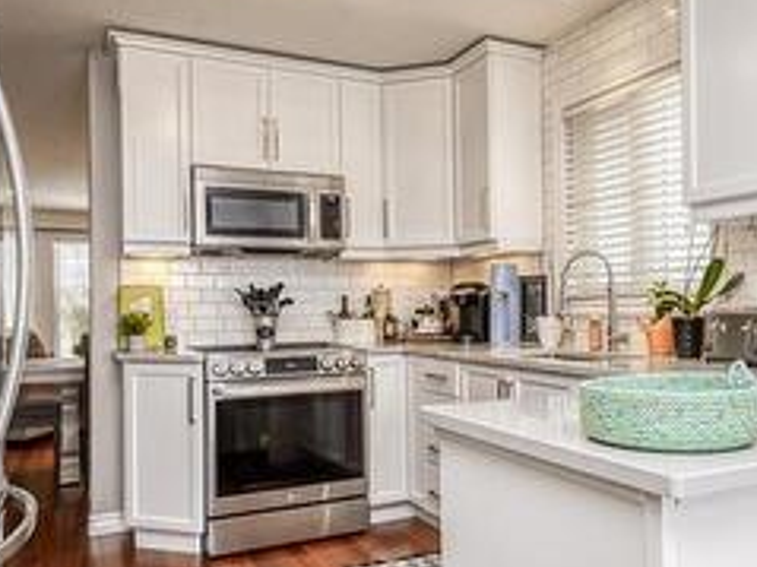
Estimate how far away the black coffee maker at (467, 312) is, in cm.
367.2
